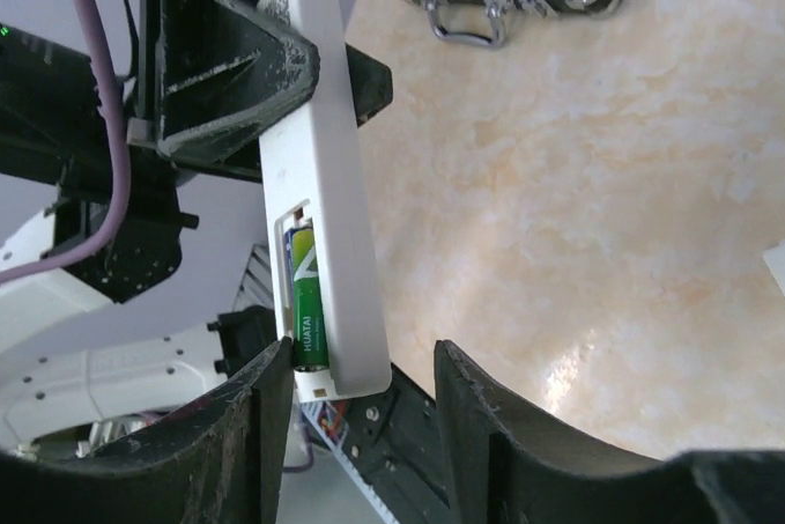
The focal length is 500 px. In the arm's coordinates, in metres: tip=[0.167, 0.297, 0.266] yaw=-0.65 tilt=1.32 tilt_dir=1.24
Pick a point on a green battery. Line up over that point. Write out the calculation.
Green battery: at (306, 288)
Where the gripper would land: (363, 349)
Gap right in the image ≈ -0.011 m
Gap up in the image ≈ 0.019 m
Image right, in the arm's axes = (cos(yaw), sin(yaw)) = (cos(-0.65), sin(-0.65)) = (0.796, -0.605)
Image up, in the arm's axes = (-sin(yaw), cos(yaw)) = (0.605, 0.796)
Move = gap right * image right + gap up * image up = -0.011 * (0.796, -0.605) + 0.019 * (0.605, 0.796) = (0.003, 0.022) m
New position = tip + move = (0.167, 0.297) + (0.003, 0.022) = (0.170, 0.319) m
Distance to move = sqrt(0.003^2 + 0.022^2) = 0.022 m
Lined up to begin with (within 0.02 m)? 0.022 >= 0.02, so no
